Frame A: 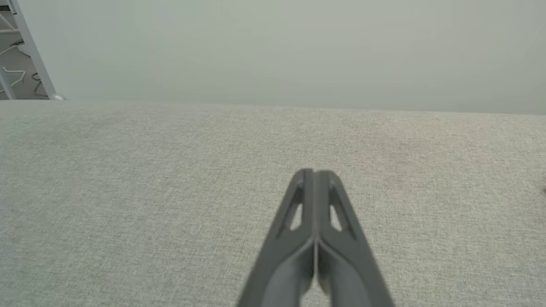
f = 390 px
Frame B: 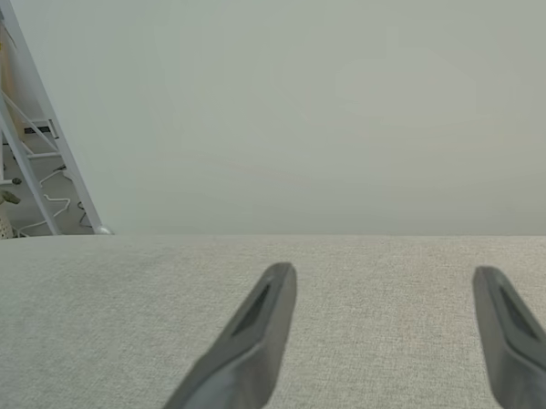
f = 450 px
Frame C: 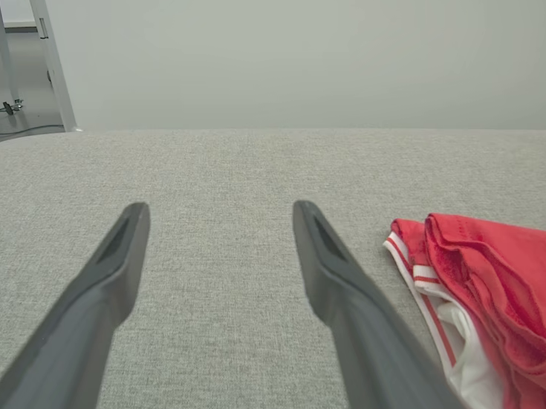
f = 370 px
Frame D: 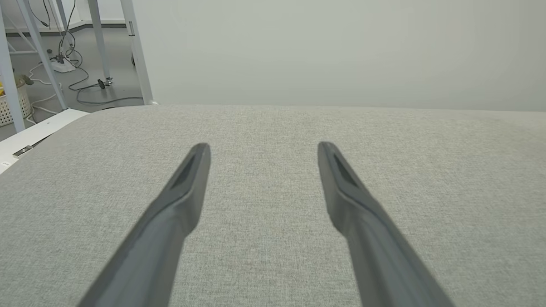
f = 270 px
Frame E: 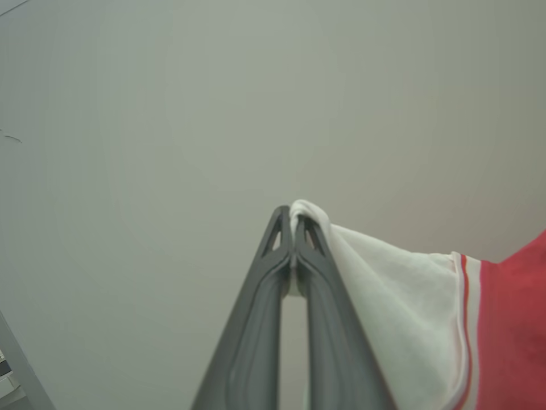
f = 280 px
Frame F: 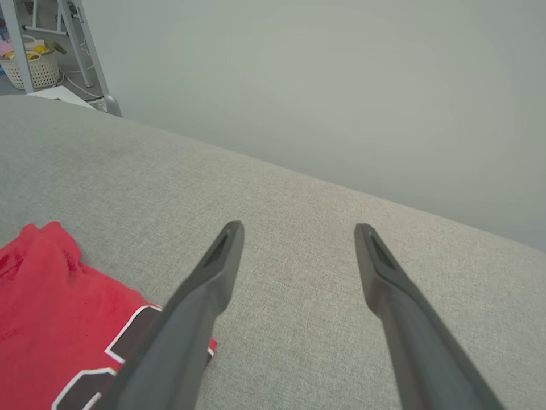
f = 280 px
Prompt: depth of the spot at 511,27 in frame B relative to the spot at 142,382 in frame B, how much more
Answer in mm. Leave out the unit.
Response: 184

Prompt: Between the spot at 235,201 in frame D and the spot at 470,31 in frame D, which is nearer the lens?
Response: spot at 235,201 in frame D

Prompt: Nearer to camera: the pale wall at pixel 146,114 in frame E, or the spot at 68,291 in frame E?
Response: pale wall at pixel 146,114 in frame E

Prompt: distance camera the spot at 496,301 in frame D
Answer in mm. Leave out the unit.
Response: 210

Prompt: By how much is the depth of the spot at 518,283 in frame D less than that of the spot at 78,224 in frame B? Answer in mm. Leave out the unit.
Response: 1580

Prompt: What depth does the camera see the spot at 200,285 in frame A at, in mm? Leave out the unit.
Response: 257

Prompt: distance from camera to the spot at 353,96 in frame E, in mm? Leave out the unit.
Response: 325

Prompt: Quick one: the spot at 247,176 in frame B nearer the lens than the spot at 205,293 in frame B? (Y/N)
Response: N

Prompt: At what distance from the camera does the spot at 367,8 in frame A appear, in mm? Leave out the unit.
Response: 583

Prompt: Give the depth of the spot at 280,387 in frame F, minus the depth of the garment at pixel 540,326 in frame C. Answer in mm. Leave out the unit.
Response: 30

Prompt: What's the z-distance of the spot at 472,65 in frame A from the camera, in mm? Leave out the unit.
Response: 584

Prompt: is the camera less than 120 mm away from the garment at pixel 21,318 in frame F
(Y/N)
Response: N

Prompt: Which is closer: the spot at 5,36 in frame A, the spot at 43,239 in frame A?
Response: spot at 43,239 in frame A

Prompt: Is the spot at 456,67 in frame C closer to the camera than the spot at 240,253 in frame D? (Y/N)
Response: N

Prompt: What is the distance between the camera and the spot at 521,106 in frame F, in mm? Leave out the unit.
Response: 396

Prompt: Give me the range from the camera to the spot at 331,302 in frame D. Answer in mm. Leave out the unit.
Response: 206

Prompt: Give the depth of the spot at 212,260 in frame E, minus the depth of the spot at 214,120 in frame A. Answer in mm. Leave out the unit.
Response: -114

